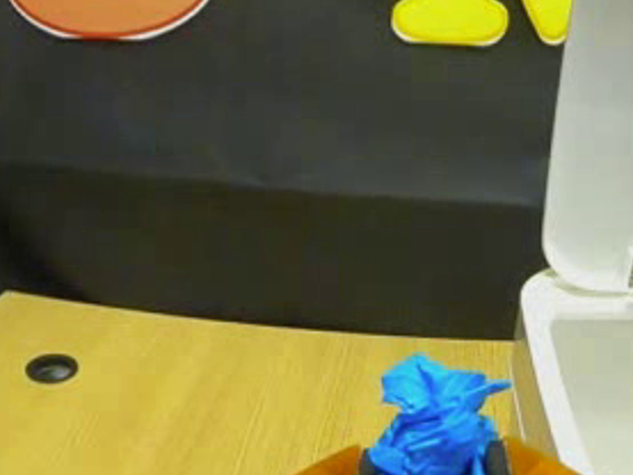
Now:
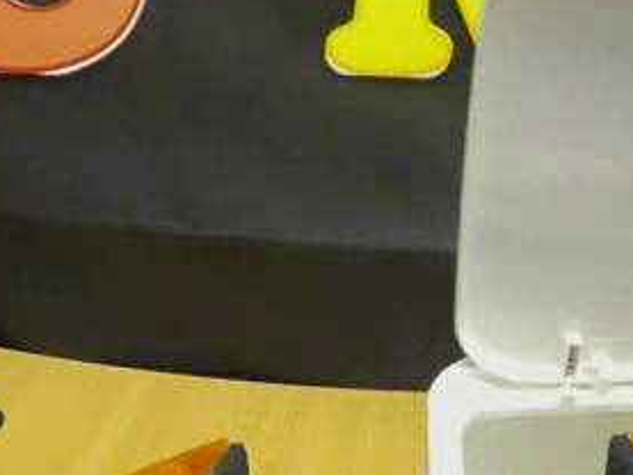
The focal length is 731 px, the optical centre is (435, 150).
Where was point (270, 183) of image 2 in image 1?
[339, 142]
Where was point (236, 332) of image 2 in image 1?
[300, 281]
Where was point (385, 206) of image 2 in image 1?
[446, 162]
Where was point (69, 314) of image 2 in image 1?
[140, 265]
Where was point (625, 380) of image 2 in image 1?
out of view
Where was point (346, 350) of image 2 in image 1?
[404, 297]
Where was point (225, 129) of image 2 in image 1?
[298, 91]
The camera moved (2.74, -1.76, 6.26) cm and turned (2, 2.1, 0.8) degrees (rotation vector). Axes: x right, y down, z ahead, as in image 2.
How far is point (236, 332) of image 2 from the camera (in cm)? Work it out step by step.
Match in image 1: (300, 281)
Lens distortion: too large to triangulate
Depth ≈ 68.5 cm
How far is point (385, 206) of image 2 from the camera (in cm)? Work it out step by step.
Match in image 1: (446, 162)
Lens distortion: too large to triangulate
Depth ≈ 65.6 cm
